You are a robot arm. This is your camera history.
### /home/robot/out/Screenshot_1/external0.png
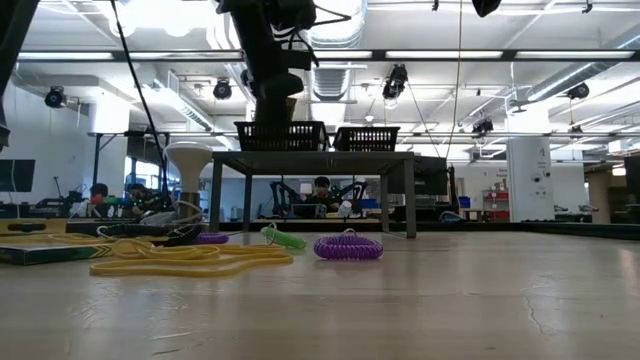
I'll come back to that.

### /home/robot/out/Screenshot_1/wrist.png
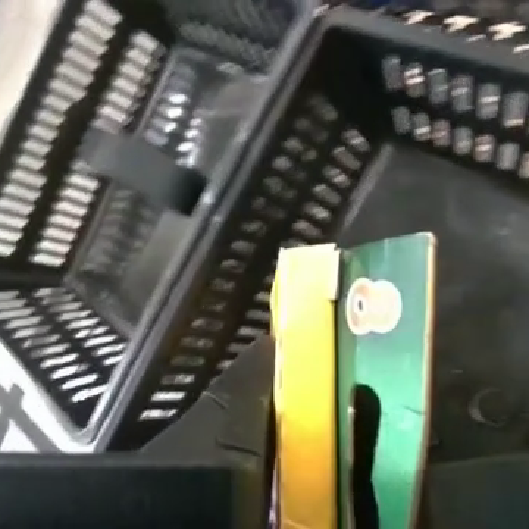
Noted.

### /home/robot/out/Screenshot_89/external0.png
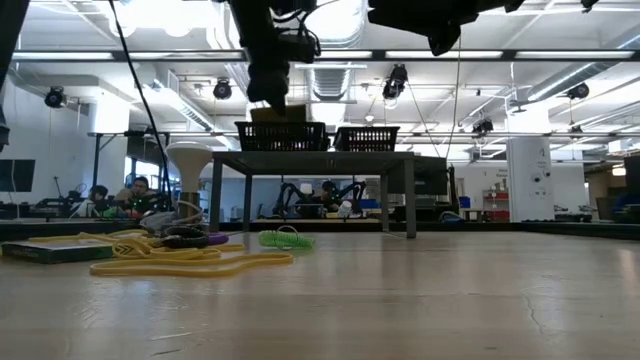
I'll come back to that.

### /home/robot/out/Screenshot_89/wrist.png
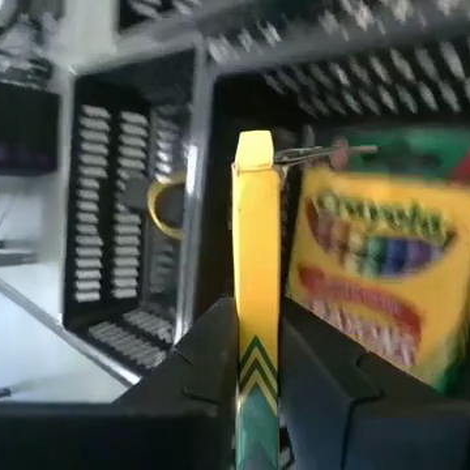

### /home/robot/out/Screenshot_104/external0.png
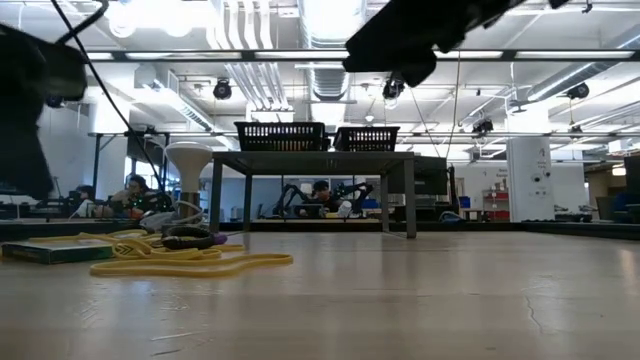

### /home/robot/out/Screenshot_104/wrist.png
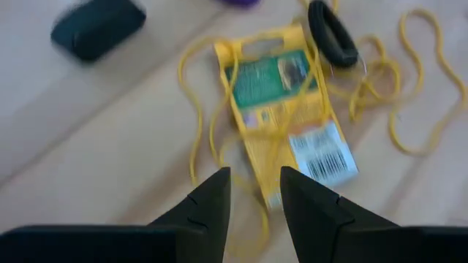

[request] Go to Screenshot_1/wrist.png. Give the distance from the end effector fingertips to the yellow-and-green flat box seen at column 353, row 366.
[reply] 1.8 inches.
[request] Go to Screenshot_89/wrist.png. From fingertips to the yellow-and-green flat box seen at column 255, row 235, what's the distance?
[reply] The fingertips are 1.1 inches from the yellow-and-green flat box seen at column 255, row 235.
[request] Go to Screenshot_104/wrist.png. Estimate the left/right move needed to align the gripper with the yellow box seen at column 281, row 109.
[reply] Something like 0.8 inches to the right.
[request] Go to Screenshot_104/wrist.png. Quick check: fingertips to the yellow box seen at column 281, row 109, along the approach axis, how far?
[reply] The yellow box seen at column 281, row 109 is 2.4 inches ahead.
